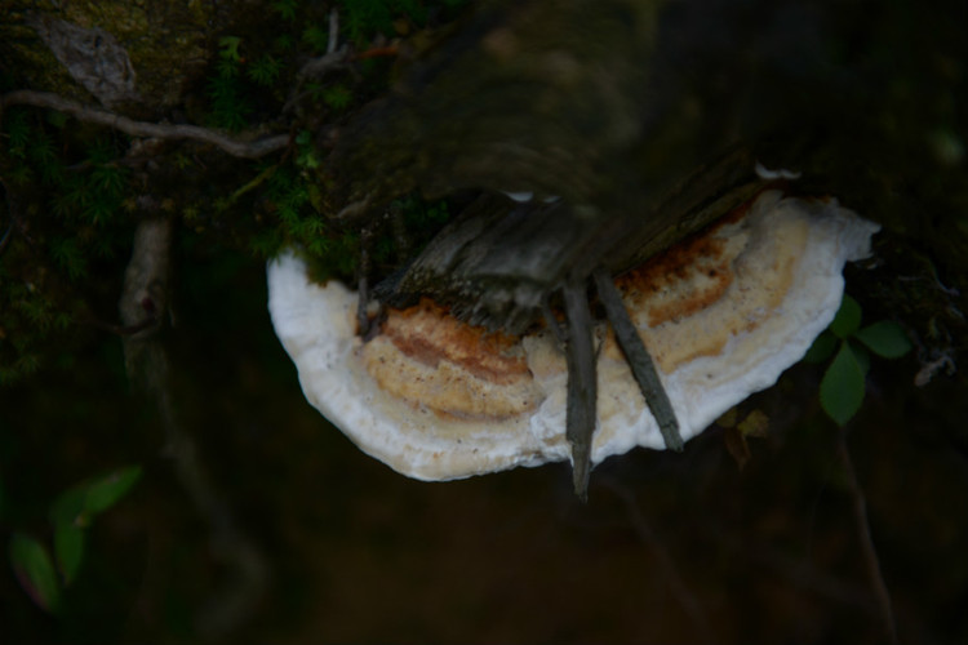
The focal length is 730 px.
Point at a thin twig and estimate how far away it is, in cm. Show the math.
Pixel: (580, 385)
Edges: (577, 279), (582, 501)
Size in the image = sqrt((582 - 577)^2 + (501 - 279)^2) = 222 px
Real size: about 3.9 cm
Depth = focal length * real size / size in the image = 730 * 3.9 / 222 = 12.8 cm
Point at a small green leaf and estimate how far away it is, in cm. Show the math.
Pixel: (92, 497)
Edges: (50, 519), (140, 471)
Size in the image = sqrt((140 - 50)^2 + (519 - 471)^2) = 102 px
Real size: about 2.3 cm
Depth = focal length * real size / size in the image = 730 * 2.3 / 102 = 16.5 cm
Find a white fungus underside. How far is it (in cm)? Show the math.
Pixel: (620, 394)
Edges: (315, 404), (831, 316)
Size in the image = sqrt((831 - 315)^2 + (404 - 316)^2) = 523 px
Real size: about 9.5 cm
Depth = focal length * real size / size in the image = 730 * 9.5 / 523 = 13.3 cm
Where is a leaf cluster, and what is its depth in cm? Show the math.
Pixel: (66, 537)
Edges: (25, 591), (129, 466)
Size in the image = sqrt((129 - 25)^2 + (591 - 466)^2) = 163 px
Real size: about 3.6 cm
Depth = focal length * real size / size in the image = 730 * 3.6 / 163 = 16.1 cm
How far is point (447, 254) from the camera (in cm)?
13.1
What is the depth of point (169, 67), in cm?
12.8
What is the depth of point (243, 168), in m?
0.14
